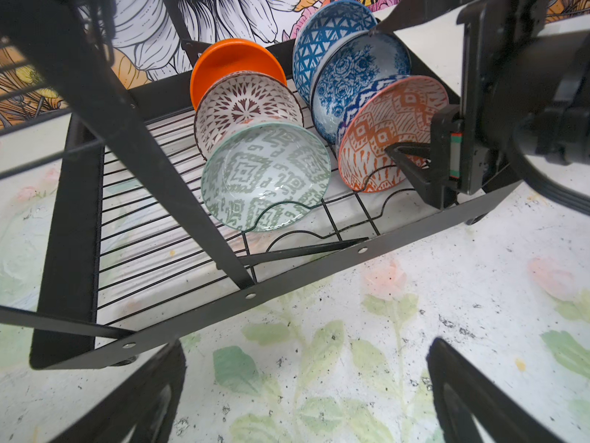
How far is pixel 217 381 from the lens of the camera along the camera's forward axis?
0.748ft

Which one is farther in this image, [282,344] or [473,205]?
[282,344]

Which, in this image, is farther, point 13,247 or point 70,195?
point 13,247

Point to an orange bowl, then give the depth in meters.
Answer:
[231, 58], 0.294 meters

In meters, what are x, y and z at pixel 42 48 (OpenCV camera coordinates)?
(-0.050, -0.032, 0.051)

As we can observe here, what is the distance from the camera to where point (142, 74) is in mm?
437

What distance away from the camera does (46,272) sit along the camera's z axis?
0.762 feet

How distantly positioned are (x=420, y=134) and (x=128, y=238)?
1.156 ft

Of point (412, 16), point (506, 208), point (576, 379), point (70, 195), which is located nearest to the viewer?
point (412, 16)

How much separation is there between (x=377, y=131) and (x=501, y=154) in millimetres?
115

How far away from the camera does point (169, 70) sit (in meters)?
0.446

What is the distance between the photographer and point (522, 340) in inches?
8.25

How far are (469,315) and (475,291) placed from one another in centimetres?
2.4

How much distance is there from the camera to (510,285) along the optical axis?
0.229m

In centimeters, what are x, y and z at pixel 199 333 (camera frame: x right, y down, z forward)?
(-9.1, 10.0, 24.7)

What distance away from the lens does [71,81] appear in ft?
0.186

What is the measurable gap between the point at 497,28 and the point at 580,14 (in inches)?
21.18

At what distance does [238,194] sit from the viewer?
27.0 centimetres

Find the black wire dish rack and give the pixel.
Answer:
(73, 215)
